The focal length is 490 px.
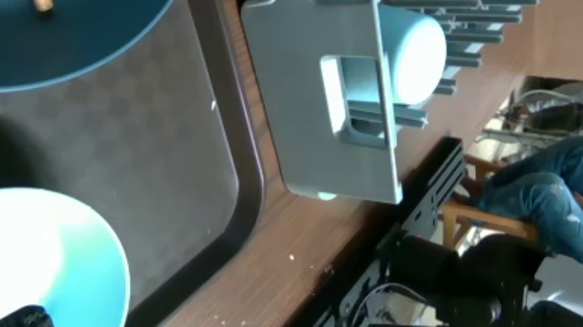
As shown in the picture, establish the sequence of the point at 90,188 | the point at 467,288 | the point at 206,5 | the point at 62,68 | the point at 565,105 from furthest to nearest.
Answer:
the point at 565,105, the point at 467,288, the point at 206,5, the point at 90,188, the point at 62,68

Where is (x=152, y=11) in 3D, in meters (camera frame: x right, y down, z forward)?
(-0.063, -0.068, 0.218)

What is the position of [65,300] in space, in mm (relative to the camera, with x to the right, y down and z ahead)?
(-116, 70, 251)

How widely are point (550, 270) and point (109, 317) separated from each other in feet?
1.195

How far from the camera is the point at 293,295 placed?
447mm

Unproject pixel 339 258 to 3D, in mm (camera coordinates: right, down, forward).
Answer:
(48, 95, 496)

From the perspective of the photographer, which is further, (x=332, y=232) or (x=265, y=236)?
(x=332, y=232)

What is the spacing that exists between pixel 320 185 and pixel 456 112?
349 millimetres

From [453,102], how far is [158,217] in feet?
1.492

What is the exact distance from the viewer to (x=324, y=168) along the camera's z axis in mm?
361

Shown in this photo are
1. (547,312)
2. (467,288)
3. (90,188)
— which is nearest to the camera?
(547,312)

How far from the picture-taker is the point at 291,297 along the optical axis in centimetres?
44.5

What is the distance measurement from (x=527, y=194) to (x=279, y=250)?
1657mm

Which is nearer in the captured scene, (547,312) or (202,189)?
(547,312)

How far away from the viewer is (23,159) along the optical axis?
0.771 feet

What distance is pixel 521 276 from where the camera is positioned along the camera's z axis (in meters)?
0.423

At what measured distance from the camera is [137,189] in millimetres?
290

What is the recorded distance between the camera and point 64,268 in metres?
0.251

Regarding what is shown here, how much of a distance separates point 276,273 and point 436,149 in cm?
30.5

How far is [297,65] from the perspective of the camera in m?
0.323

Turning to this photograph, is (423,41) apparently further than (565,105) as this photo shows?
No

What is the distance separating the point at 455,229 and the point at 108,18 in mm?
1975

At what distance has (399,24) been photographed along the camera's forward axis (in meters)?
0.302
